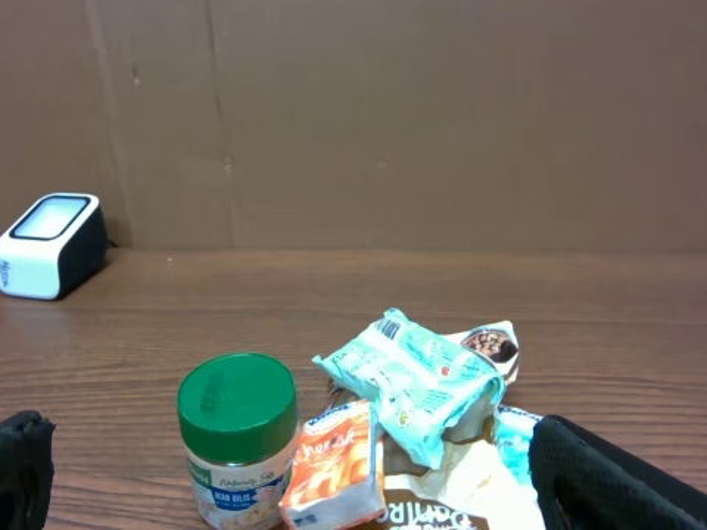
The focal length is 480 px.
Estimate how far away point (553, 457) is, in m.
0.09
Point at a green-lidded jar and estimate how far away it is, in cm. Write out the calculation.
Pixel: (239, 421)
Opposite edges: (187, 446), (297, 436)
Apparent span = √((297 - 187)² + (446 - 436)²) = 110 px
True span ≈ 5.8 cm
Depth = focal length × true span / apparent span = 480 × 5.8 / 110 = 25.3 cm
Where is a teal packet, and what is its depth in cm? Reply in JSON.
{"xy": [405, 368], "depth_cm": 30.1}
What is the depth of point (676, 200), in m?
0.56
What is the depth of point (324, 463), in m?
0.25
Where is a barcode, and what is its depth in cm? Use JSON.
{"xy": [386, 326], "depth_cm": 33.9}
